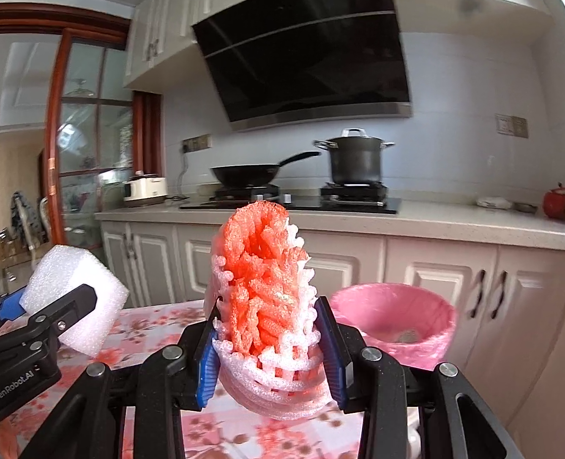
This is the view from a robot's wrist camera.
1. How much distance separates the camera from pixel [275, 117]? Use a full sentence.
The distance between the lens and pixel [275, 117] is 118.2cm.
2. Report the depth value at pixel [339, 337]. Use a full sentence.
From where the picture was taken, pixel [339, 337] is about 8.6cm away.
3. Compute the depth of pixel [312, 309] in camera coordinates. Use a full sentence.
The distance between the lens and pixel [312, 309] is 10.3cm.
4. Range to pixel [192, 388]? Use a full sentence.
In camera coordinates, pixel [192, 388] has a depth of 6.3cm.
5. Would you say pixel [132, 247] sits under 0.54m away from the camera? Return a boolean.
False
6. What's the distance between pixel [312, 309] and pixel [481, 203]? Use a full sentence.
Pixel [312, 309] and pixel [481, 203] sit about 107.9cm from each other.
